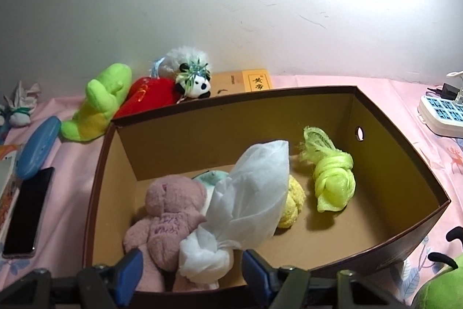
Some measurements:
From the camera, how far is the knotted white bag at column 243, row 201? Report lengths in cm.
22.5 cm

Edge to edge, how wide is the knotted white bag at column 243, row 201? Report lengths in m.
0.064 m

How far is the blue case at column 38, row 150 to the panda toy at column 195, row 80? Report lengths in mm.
316 mm

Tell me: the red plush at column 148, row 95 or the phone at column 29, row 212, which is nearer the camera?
The phone

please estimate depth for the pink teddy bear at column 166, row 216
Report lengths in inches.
11.2 in

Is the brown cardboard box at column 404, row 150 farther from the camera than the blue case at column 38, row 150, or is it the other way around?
The blue case

